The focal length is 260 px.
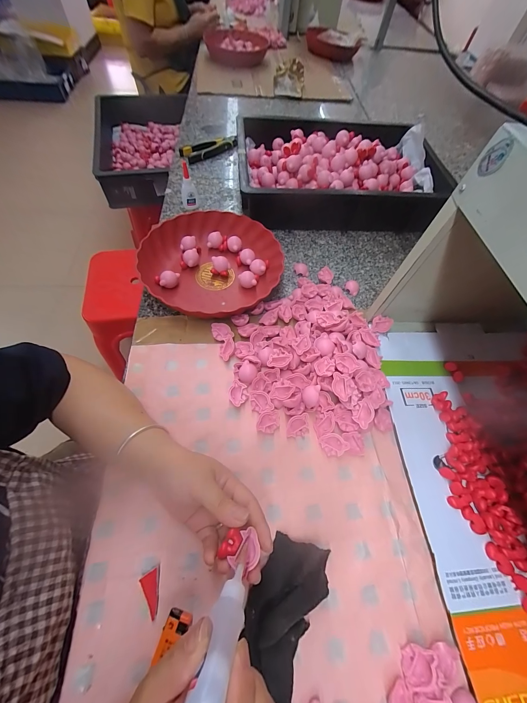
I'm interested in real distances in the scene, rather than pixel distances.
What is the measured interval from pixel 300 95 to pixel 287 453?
3.586ft

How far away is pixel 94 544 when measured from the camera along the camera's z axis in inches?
11.03

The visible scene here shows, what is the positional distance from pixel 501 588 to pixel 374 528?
0.446ft

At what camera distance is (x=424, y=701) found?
9.55 inches

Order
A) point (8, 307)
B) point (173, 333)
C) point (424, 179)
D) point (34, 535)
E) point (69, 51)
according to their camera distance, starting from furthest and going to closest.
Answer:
1. point (69, 51)
2. point (8, 307)
3. point (424, 179)
4. point (173, 333)
5. point (34, 535)

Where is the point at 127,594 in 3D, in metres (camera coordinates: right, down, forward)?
(-0.138, 0.248, 0.269)

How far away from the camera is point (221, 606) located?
17.6 cm

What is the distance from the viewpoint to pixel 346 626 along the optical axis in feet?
0.876

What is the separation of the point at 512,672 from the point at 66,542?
443 mm

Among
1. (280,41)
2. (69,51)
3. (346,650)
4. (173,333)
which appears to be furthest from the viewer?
(69,51)

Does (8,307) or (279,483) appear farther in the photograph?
(8,307)

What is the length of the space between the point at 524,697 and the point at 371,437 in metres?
0.251

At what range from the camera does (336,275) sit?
0.513m

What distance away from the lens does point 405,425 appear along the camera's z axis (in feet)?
1.186

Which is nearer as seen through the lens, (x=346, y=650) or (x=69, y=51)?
(x=346, y=650)

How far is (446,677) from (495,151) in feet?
1.561

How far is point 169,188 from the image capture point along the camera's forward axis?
23.44 inches

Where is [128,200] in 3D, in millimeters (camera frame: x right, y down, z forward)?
(-448, -500, 875)

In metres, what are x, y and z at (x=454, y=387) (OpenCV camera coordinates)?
(0.284, 0.054, 0.392)

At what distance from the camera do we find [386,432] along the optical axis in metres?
0.365

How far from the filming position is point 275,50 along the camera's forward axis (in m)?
1.002

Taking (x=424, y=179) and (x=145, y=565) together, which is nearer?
(x=145, y=565)

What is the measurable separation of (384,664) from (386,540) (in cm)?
10.2
